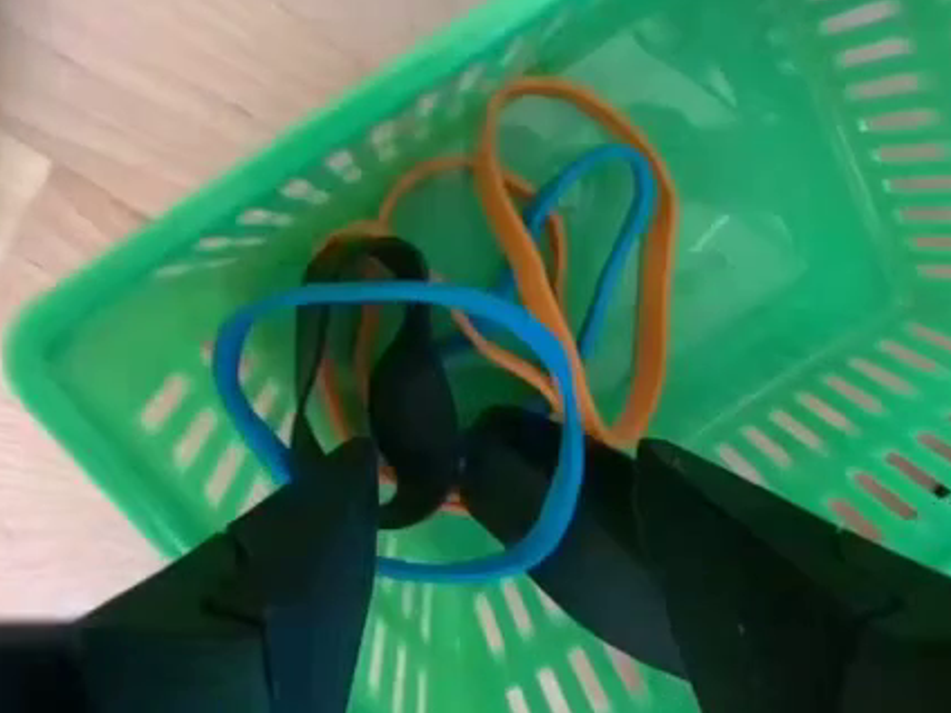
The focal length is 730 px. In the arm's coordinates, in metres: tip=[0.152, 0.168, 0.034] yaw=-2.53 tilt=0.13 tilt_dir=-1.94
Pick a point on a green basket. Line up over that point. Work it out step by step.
Green basket: pixel (891, 99)
Going straight down, the gripper lands at: (485, 397)
Error right in the image ≈ 0.078 m
Error up in the image ≈ 0.055 m
Image right, in the arm's axes = (cos(yaw), sin(yaw)) = (cos(-2.53), sin(-2.53)) = (-0.819, -0.574)
Image up, in the arm's axes = (-sin(yaw), cos(yaw)) = (0.574, -0.819)
Move = error right × image right + error up × image up = 0.078 × (-0.819, -0.574) + 0.055 × (0.574, -0.819) = (-0.032, -0.090) m
Target = tip + move = (0.152, 0.168) + (-0.032, -0.090) = (0.120, 0.078) m
Length of the move = √((-0.032)² + (-0.090)²) = 0.096 m
Lined up already (within 0.02 m)? 0.096 ≥ 0.02, so no
